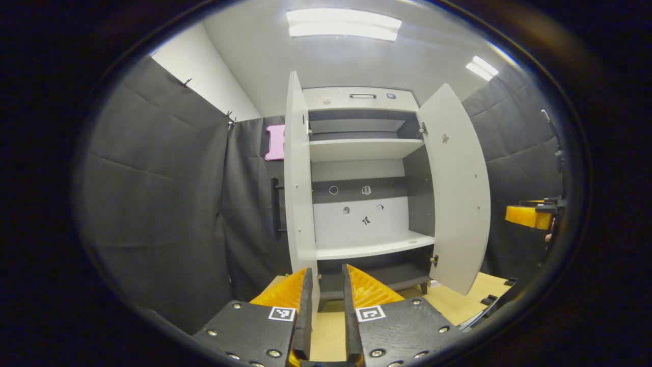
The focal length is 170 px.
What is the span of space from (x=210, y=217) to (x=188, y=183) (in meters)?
0.277

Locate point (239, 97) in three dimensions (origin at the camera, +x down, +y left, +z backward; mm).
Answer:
(-1442, 1225, -1780)

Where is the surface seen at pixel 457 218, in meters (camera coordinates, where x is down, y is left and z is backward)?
(0.128, -0.457, -0.414)

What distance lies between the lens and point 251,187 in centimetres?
103.3

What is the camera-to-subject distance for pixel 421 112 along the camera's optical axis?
54.9cm

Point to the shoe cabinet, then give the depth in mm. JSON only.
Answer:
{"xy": [364, 153], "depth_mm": 681}

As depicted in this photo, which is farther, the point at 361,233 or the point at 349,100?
the point at 361,233

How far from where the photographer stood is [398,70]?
58.51 inches

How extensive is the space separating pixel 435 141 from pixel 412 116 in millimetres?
189

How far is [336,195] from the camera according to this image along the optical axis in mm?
767

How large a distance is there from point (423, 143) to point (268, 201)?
97.5 centimetres

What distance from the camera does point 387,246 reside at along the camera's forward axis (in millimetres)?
609

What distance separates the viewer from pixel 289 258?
0.998m

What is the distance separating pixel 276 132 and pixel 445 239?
1267 millimetres

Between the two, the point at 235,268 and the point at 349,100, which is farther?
the point at 235,268

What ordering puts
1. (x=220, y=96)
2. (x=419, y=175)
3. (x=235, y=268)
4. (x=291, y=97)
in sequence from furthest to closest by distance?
(x=220, y=96) → (x=235, y=268) → (x=419, y=175) → (x=291, y=97)

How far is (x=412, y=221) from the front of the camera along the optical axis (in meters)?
0.771

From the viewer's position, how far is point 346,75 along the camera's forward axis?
5.604ft
